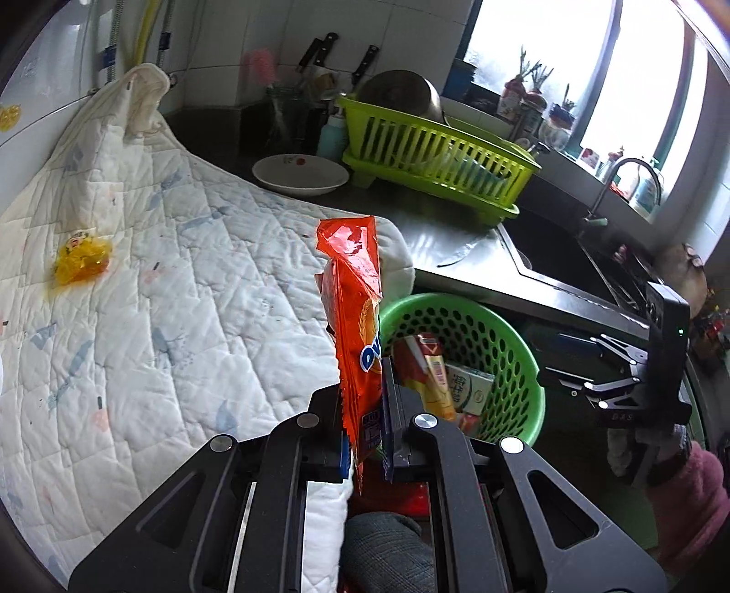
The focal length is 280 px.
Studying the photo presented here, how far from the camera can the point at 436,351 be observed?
407 mm

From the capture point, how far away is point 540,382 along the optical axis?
7.97 inches

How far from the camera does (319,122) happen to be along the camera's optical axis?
1.976ft

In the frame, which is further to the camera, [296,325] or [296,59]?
[296,59]

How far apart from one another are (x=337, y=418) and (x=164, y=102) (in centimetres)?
71.5

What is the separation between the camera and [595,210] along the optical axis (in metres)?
0.701

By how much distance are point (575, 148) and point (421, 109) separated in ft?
2.391

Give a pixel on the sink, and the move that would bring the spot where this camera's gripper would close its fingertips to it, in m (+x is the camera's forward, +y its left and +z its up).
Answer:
(561, 256), offset (0.641, -0.648, 0.164)

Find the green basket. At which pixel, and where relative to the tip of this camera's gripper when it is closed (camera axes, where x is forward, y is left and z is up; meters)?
(511, 338), offset (0.268, -0.227, -0.033)

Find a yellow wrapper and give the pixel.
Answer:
[82, 262]

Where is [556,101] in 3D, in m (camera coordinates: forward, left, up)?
(0.599, -0.619, 0.633)

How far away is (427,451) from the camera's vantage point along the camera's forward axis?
68 mm

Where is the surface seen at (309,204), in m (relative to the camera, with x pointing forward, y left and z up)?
(0.432, 0.094, 0.146)

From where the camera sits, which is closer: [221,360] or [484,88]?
[221,360]

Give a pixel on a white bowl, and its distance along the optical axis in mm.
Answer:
[299, 176], 521 mm

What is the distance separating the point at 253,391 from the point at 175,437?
83mm

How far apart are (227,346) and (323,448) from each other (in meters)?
0.204

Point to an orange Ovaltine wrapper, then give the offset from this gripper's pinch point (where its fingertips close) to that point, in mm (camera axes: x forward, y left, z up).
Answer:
(354, 315), offset (-48, 4, 29)

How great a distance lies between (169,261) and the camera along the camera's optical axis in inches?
11.20

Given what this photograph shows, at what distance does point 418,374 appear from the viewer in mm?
387

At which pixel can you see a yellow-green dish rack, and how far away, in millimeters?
[429, 160], 488 millimeters

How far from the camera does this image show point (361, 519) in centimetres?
29.2

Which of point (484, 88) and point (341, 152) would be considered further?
point (484, 88)
